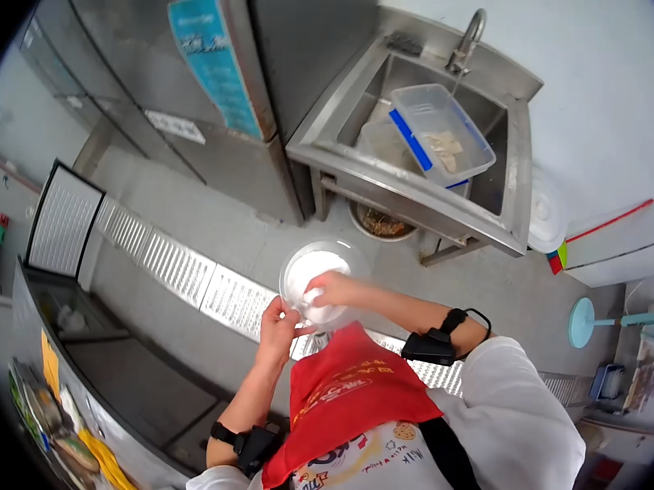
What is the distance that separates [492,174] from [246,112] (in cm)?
89.4

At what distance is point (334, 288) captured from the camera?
41.4 centimetres

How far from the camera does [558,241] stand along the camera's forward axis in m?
0.956

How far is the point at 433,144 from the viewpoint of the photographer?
2.390 feet

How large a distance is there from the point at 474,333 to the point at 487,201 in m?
0.755

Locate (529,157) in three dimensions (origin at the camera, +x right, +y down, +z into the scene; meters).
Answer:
(0.691, -0.292, 0.613)

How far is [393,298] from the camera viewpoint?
36.2cm

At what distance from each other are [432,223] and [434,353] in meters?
0.633

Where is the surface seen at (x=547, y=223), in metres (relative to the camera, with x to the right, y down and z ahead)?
(1.155, -0.094, 0.942)

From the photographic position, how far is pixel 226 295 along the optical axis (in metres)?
1.340

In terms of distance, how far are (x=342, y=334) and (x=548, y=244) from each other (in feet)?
3.938

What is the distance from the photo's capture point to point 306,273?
479 millimetres

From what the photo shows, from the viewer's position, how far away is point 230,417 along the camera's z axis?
0.285m

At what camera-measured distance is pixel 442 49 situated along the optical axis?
29.06 inches

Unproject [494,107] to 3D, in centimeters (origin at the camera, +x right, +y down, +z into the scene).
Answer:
(71.0, -58.8, 78.0)

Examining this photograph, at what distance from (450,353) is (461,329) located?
1.82 inches

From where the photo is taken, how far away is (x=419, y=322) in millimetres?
344

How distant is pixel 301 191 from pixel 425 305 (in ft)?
2.276
